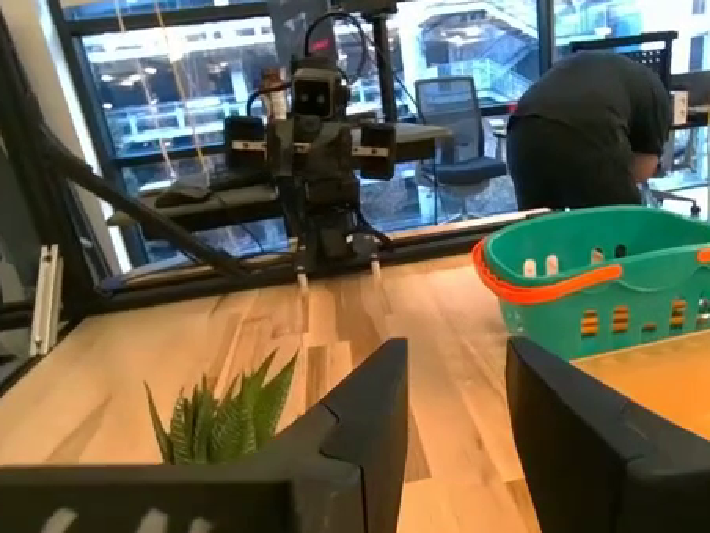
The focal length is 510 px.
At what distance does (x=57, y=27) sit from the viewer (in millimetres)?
3636

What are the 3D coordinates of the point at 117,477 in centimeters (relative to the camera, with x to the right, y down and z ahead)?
(-1.6, 1.4, 3.6)

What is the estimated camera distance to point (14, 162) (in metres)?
0.698

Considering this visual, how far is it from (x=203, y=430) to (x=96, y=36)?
13.514ft

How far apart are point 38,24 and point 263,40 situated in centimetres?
138.6

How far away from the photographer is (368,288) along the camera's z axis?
2.293 feet

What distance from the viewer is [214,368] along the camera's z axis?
550mm

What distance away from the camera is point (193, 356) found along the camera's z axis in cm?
58.8

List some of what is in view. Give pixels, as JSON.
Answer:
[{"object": "person", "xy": [594, 120]}]

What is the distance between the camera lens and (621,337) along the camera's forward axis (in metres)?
0.397

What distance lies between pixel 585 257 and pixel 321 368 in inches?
11.99

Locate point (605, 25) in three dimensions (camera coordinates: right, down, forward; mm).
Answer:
(1863, -1791, 3592)

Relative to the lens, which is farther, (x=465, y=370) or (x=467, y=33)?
(x=467, y=33)

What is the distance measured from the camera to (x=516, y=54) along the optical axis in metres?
3.626

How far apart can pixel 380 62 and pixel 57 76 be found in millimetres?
2878

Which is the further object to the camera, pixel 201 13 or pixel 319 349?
pixel 201 13

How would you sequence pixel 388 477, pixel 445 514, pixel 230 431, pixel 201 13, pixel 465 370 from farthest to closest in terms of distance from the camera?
pixel 201 13
pixel 465 370
pixel 445 514
pixel 230 431
pixel 388 477

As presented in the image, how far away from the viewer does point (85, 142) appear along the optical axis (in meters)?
3.755
